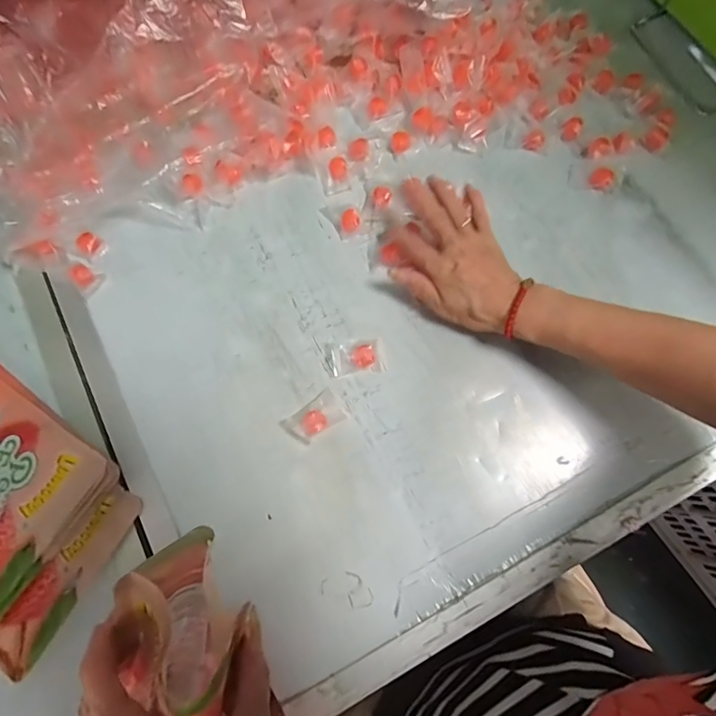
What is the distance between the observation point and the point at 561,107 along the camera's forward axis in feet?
1.562

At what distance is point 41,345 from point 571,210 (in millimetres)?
554

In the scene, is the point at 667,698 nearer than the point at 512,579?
Yes

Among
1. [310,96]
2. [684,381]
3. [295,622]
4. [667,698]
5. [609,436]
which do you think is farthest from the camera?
[310,96]

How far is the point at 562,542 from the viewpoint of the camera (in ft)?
1.200

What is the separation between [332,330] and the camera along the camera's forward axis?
421 mm

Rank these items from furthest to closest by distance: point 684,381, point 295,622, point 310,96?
point 310,96 → point 295,622 → point 684,381

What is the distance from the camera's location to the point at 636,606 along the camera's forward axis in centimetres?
95.2

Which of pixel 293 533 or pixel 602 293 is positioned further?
pixel 602 293

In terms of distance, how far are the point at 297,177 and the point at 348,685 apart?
1.554ft

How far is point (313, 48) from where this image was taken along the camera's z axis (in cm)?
45.8

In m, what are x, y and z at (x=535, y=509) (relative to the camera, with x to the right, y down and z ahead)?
(0.155, 0.132, 0.376)

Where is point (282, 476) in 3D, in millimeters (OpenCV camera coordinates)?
(-68, 106, 387)

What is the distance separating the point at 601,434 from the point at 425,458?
0.535 ft

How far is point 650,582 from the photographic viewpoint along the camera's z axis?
0.980 m

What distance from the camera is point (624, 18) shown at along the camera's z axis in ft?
1.722

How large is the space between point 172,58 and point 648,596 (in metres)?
1.286

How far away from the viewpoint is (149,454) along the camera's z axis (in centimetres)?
39.4

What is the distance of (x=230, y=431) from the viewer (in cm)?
40.0

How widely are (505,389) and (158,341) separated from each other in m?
0.332

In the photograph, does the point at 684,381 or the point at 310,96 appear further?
the point at 310,96

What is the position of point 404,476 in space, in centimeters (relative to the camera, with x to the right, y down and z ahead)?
(4.1, 10.6, 38.4)

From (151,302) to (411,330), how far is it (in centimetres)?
25.9
